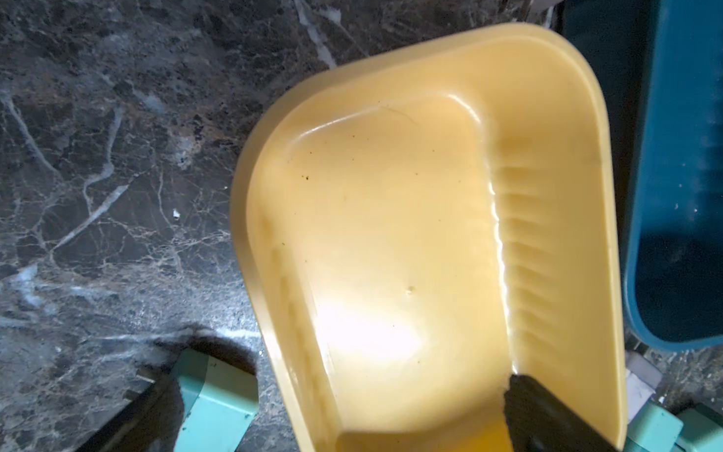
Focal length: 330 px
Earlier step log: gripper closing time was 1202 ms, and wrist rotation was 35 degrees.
(1) Which is further off, point (x=163, y=365) or point (x=87, y=122)?
Solution: Point (x=163, y=365).
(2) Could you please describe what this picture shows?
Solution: A yellow tray sits on a dark, white-veined marbled surface, with part of a blue container on the right, some pale green blocks near the bottom, and dark gripper fingers at the lower edge.
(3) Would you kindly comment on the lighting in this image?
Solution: The lighting is bright enough to see clearly, with a strong glare reflecting off the glossy surface of the tray.
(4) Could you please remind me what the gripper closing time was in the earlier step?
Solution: 1202 ms
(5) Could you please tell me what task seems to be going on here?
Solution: Possibly sorting blocks into trays
(6) Depth estimate for the yellow tray at (x=411, y=247), please. Answer in centimeters.
Solution: 20.4 centimeters.
